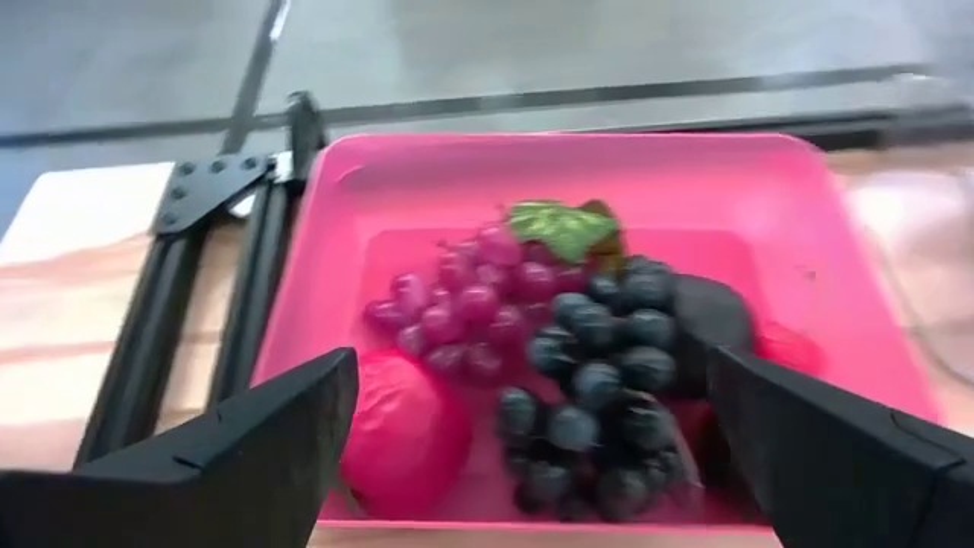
Of the green leaf @ [562, 229] or the round red fruit @ [404, 434], which one would someone be wrong to call the one on the right in this photo?
the round red fruit
From which side of the photo should a sideways-moving cover start so that the round red fruit @ [404, 434] stays visible longer than the green leaf @ [562, 229], left or right?
right
